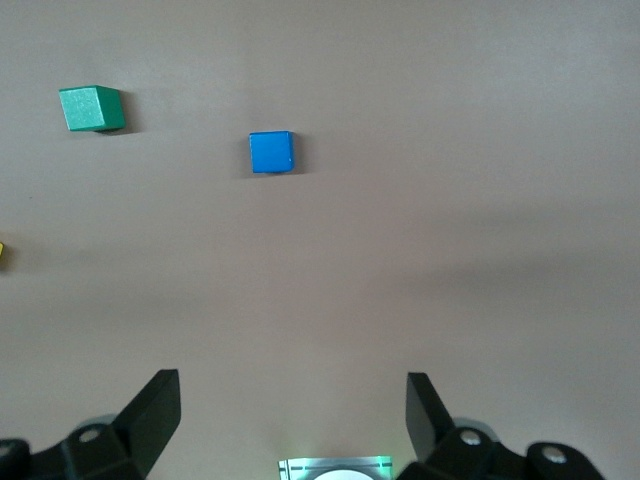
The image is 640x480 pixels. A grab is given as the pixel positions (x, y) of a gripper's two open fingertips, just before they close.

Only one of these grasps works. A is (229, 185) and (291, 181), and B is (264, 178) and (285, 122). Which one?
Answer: B

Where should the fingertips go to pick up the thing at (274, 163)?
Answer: [[247, 153], [301, 149]]

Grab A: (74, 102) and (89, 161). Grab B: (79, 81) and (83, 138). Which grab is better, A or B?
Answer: B

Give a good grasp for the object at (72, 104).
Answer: [[90, 82], [104, 136]]

